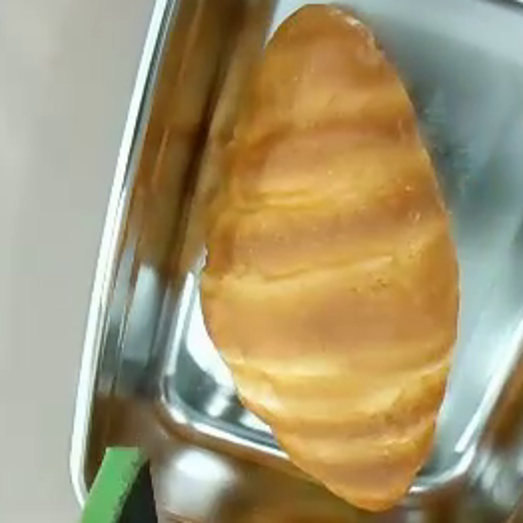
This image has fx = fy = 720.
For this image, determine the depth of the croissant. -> Its depth is about 16.8 cm.
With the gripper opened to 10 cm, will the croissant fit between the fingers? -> Yes
